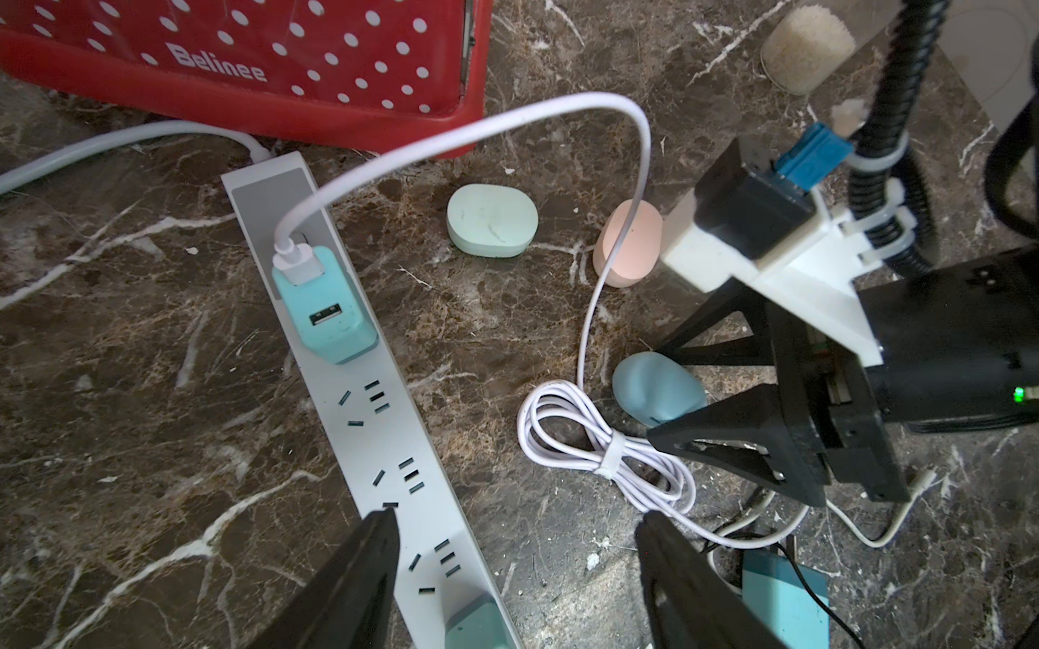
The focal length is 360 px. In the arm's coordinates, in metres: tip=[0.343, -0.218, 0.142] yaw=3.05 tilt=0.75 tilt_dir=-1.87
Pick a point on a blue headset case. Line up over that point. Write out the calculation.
Blue headset case: pixel (646, 387)
Going straight down, the gripper lands at: (473, 471)
Gap right in the image ≈ 0.103 m
Gap up in the image ≈ 0.047 m
Image right, in the arm's axes = (cos(yaw), sin(yaw)) = (cos(3.05), sin(3.05)) = (-0.996, 0.091)
Image up, in the arm's axes = (-sin(yaw), cos(yaw)) = (-0.091, -0.996)
Move = gap right × image right + gap up × image up = 0.103 × (-0.996, 0.091) + 0.047 × (-0.091, -0.996) = (-0.107, -0.037) m
Goal = tip + move = (0.343, -0.218) + (-0.107, -0.037) = (0.236, -0.255) m
Distance to move = √((-0.107)² + (-0.037)²) = 0.113 m
Already lined up (within 0.02 m)? 0.113 ≥ 0.02, so no
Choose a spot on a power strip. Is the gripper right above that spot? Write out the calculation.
Power strip: pixel (394, 449)
Going straight down, the gripper lands at: (473, 471)
Gap right in the image ≈ -0.044 m
Gap up in the image ≈ 0.014 m
Image right, in the arm's axes = (cos(yaw), sin(yaw)) = (cos(3.05), sin(3.05)) = (-0.996, 0.091)
Image up, in the arm's axes = (-sin(yaw), cos(yaw)) = (-0.091, -0.996)
Move = gap right × image right + gap up × image up = -0.044 × (-0.996, 0.091) + 0.014 × (-0.091, -0.996) = (0.043, -0.018) m
Goal = tip + move = (0.343, -0.218) + (0.043, -0.018) = (0.386, -0.236) m
Distance to move = √(0.043² + (-0.018)²) = 0.047 m
Lined up (within 0.02 m)? 0.047 ≥ 0.02, so no
